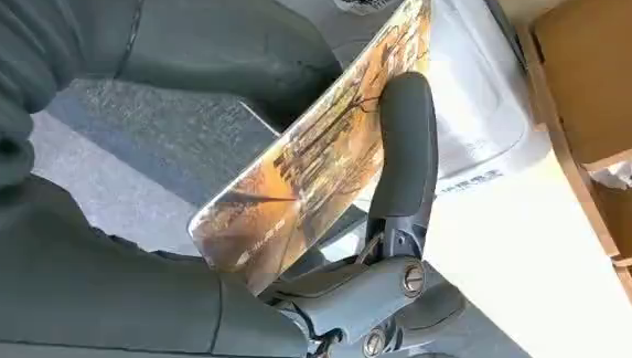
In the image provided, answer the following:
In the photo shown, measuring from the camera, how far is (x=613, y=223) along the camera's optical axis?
0.120m

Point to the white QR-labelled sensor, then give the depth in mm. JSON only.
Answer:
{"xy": [445, 45], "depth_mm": 138}

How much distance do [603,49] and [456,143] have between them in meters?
0.055

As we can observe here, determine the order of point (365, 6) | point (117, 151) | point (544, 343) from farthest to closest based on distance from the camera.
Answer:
point (117, 151), point (544, 343), point (365, 6)

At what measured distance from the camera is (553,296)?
11.12 inches

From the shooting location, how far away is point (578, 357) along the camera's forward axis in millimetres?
348

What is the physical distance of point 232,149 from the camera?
141.2 centimetres

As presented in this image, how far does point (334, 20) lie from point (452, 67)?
1.52 inches

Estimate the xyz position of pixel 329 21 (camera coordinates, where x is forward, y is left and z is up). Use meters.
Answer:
(0.144, -0.004, 0.048)

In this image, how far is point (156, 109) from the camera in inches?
52.51

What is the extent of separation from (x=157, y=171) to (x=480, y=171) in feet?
4.782

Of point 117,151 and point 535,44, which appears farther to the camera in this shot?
point 117,151

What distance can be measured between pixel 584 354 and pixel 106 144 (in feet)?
4.590

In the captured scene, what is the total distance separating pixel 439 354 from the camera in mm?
2290

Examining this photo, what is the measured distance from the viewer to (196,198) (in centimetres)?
160.0

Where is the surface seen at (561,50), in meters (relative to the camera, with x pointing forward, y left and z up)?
(0.132, -0.072, 0.037)

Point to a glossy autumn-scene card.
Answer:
(318, 140)

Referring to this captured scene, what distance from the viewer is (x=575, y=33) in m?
0.132
